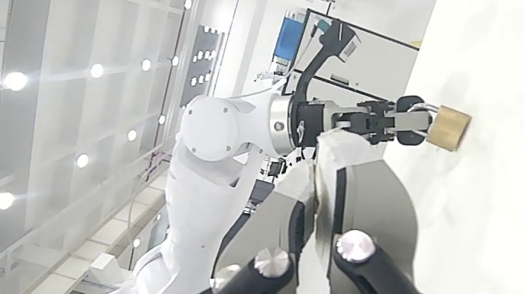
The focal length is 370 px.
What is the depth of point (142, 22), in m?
5.642
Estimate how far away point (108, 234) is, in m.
5.904
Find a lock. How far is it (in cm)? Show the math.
Pixel: (451, 128)
Edge pixels: (439, 147), (456, 110)
Apparent span = sqrt((456 - 439)**2 + (147 - 110)**2) = 41 px
True span ~ 4.4 cm
Distance = focal length * true span / apparent span = 370 * 4.4 / 41 = 39.7 cm
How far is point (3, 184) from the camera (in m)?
3.976
